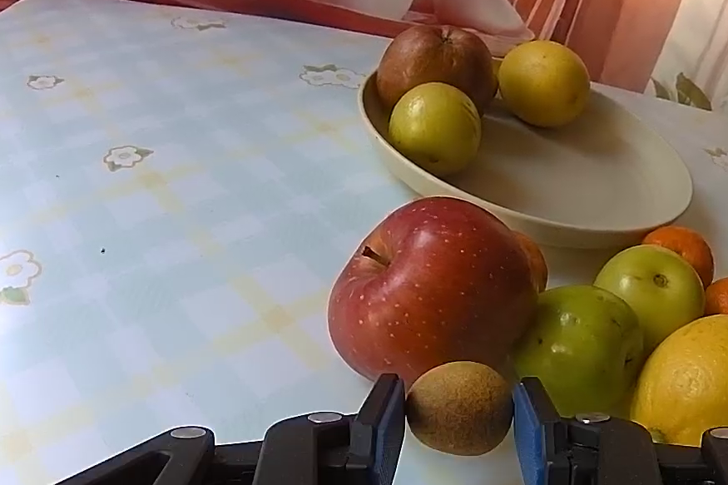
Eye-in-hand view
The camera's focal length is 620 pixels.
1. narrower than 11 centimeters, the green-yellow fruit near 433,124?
yes
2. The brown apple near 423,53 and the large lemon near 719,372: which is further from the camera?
brown apple
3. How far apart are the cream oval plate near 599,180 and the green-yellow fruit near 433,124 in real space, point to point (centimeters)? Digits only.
11.7
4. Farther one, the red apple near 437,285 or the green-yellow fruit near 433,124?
green-yellow fruit
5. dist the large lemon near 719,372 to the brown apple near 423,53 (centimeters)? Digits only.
22.3
